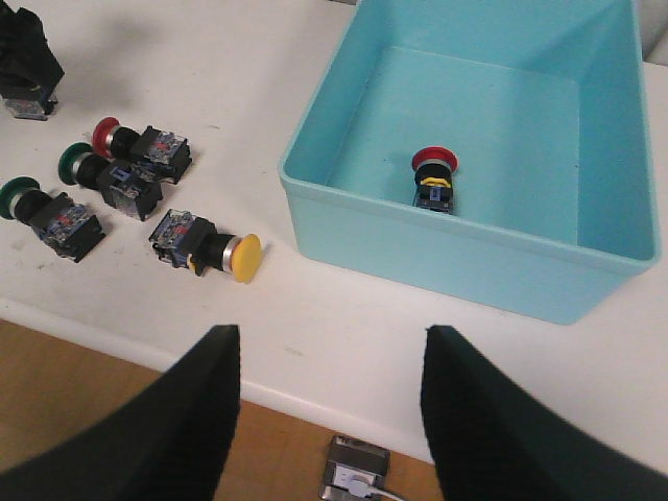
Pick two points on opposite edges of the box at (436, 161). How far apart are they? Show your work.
Actual size ≈ 24.9 cm
Opposite edges: (284, 161), (649, 161)
Size in pixels = 649 - 284 = 365 px
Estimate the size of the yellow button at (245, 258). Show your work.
Actual size ≈ 3.7 cm
Opposite edges: (235, 279), (257, 236)
Size in pixels = sqrt((257 - 235)^2 + (279 - 236)^2) = 48 px
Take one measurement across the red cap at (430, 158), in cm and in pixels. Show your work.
Actual size ≈ 3.7 cm
Opposite edges: (414, 157), (457, 160)
Size in pixels = sqrt((457 - 414)^2 + (160 - 157)^2) = 43 px
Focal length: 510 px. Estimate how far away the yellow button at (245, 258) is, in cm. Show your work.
Distance from the camera = focal length * actual size / size in pixels = 510 * 3.7 / 48 = 39.3 cm
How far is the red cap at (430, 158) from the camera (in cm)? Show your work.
Distance from the camera = focal length * actual size / size in pixels = 510 * 3.7 / 43 = 43.9 cm
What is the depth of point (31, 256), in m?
0.416
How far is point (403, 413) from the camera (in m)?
0.354
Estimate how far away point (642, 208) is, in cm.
34.0
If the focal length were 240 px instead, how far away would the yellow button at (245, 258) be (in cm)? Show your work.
Distance from the camera = focal length * actual size / size in pixels = 240 * 3.7 / 48 = 18.5 cm
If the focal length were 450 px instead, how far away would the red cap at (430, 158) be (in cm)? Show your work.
Distance from the camera = focal length * actual size / size in pixels = 450 * 3.7 / 43 = 38.7 cm
